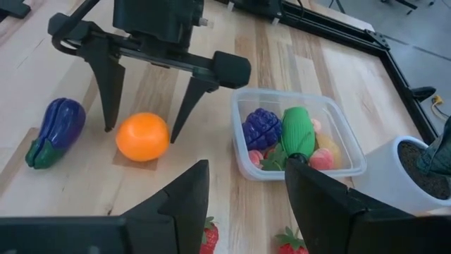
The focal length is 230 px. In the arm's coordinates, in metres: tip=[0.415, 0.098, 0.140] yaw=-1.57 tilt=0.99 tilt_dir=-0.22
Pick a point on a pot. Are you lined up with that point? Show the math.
Pot: pixel (385, 183)
Going straight down, the gripper lands at: (187, 228)
Error right in the image: about 0.238 m
Error up in the image: about 0.059 m
Image right, in the arm's axes = (cos(yaw), sin(yaw)) = (cos(-1.57), sin(-1.57)) = (0.001, -1.000)
Image up, in the arm's axes = (-sin(yaw), cos(yaw)) = (1.000, 0.001)
Move = error right * image right + error up * image up = 0.238 * (0.001, -1.000) + 0.059 * (1.000, 0.001) = (0.059, -0.238) m
New position = tip + move = (0.415, 0.098) + (0.059, -0.238) = (0.474, -0.140) m
Distance to move = sqrt(0.059^2 + (-0.238)^2) = 0.245 m
Lined up (within 0.02 m)? 0.245 >= 0.02, so no
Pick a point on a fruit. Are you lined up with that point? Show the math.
Fruit: pixel (262, 125)
Going straight down, the gripper lands at: (187, 228)
Error right in the image: about 0.073 m
Error up in the image: about 0.114 m
Image right, in the arm's axes = (cos(yaw), sin(yaw)) = (cos(-1.57), sin(-1.57)) = (0.001, -1.000)
Image up, in the arm's axes = (-sin(yaw), cos(yaw)) = (1.000, 0.001)
Move = error right * image right + error up * image up = 0.073 * (0.001, -1.000) + 0.114 * (1.000, 0.001) = (0.114, -0.073) m
New position = tip + move = (0.415, 0.098) + (0.114, -0.073) = (0.529, 0.025) m
Distance to move = sqrt(0.114^2 + (-0.073)^2) = 0.135 m
Lined up (within 0.02 m)? 0.135 >= 0.02, so no
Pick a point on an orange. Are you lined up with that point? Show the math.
Orange: pixel (143, 132)
Going straight down, the gripper lands at: (187, 228)
Error right in the image: about -0.059 m
Error up in the image: about 0.076 m
Image right, in the arm's axes = (cos(yaw), sin(yaw)) = (cos(-1.57), sin(-1.57)) = (0.001, -1.000)
Image up, in the arm's axes = (-sin(yaw), cos(yaw)) = (1.000, 0.001)
Move = error right * image right + error up * image up = -0.059 * (0.001, -1.000) + 0.076 * (1.000, 0.001) = (0.076, 0.059) m
New position = tip + move = (0.415, 0.098) + (0.076, 0.059) = (0.491, 0.157) m
Distance to move = sqrt(0.076^2 + 0.059^2) = 0.096 m
Lined up (within 0.02 m)? 0.096 >= 0.02, so no
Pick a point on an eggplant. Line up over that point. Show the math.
Eggplant: pixel (65, 116)
Going straight down, the gripper lands at: (187, 228)
Error right in the image: about -0.135 m
Error up in the image: about 0.088 m
Image right, in the arm's axes = (cos(yaw), sin(yaw)) = (cos(-1.57), sin(-1.57)) = (0.001, -1.000)
Image up, in the arm's axes = (-sin(yaw), cos(yaw)) = (1.000, 0.001)
Move = error right * image right + error up * image up = -0.135 * (0.001, -1.000) + 0.088 * (1.000, 0.001) = (0.088, 0.135) m
New position = tip + move = (0.415, 0.098) + (0.088, 0.135) = (0.503, 0.233) m
Distance to move = sqrt(0.088^2 + 0.135^2) = 0.161 m
Lined up before the move (within 0.02 m)? 0.161 >= 0.02, so no
